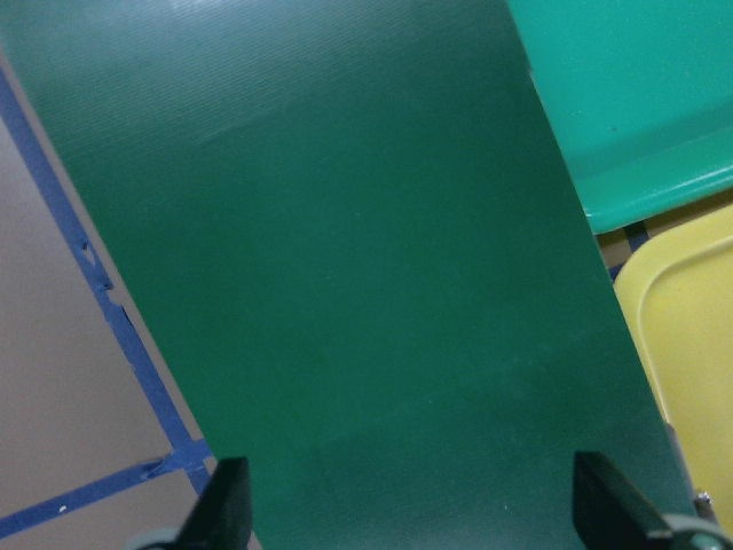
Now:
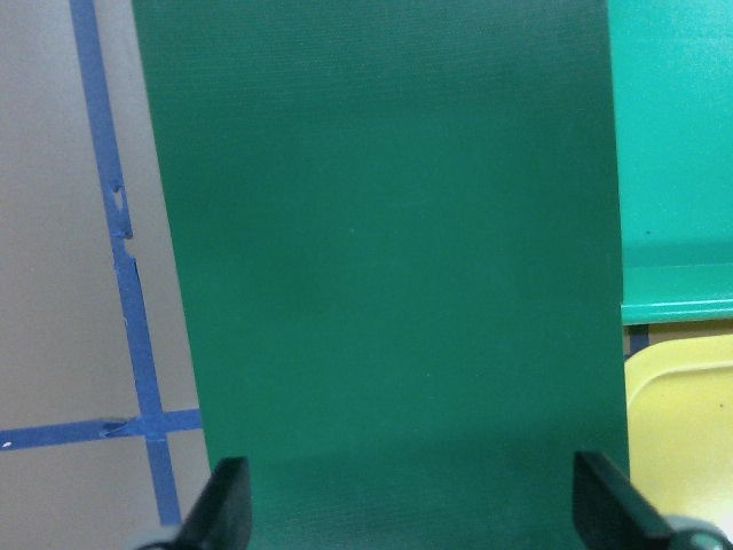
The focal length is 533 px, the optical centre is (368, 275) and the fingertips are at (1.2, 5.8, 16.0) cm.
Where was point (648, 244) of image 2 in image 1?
[619, 140]
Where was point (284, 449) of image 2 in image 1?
[294, 446]
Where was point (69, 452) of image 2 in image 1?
[119, 500]
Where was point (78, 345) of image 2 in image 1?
[96, 400]
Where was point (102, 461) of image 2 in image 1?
[152, 501]
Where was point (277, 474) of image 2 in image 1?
[284, 469]
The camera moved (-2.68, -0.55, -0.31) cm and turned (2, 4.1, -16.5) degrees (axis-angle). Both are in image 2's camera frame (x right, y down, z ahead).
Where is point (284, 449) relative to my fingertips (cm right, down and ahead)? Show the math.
Same point in image 1: (294, 446)
Lens distortion: small
Corrected for the turn = (294, 446) rotated by (-2, -4.1, 16.5) degrees = (204, 435)
Disparity in x = 204 - 284 = -80 px
Pixels from centre = 204 - 368 = -164 px
Depth = (focal length × move right - pixels from centre × move ahead) / disparity = (533 × (-2.68) - (-164) × (-0.31)) / (-80) = (-1428.44 - 50.84) / (-80) = -1479.28 / (-80) = 18.5 cm
Right of the camera = (x - centre x) × depth / focal length = (284 - 368) × 18.5 / 533 = -2.9 cm
Down from the camera = (y - centre y) × depth / focal length = (449 - 275) × 18.5 / 533 = 6.0 cm
Offset = (right, down, depth) - fingertips = (-2.9, 6.0, 18.5) - (1.2, 5.8, 16.0) = (-4.1, 0.2, 2.5) cm
If I closed now, would that point be between the fingertips? no
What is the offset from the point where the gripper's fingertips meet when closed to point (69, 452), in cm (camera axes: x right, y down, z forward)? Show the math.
Same point in image 1: (119, 500)
Lens distortion: small
Corrected for the turn = (119, 500) rotated by (-2, -4.1, 16.5) degrees = (7, 441)
Disparity in x = 7 - 69 = -62 px
Pixels from centre = 7 - 368 = -361 px
Depth = (focal length × move right - pixels from centre × move ahead) / disparity = (533 × (-2.68) - (-361) × (-0.31)) / (-62) = (-1428.44 - 111.91) / (-62) = -1540.35 / (-62) = 24.8 cm
Right of the camera = (x - centre x) × depth / focal length = (69 - 368) × 24.8 / 533 = -13.9 cm
Down from the camera = (y - centre y) × depth / focal length = (452 - 275) × 24.8 / 533 = 8.2 cm
Offset = (right, down, depth) - fingertips = (-13.9, 8.2, 24.8) - (1.2, 5.8, 16.0) = (-15.1, 2.4, 8.8) cm
If I closed now, would that point be between the fingertips? no
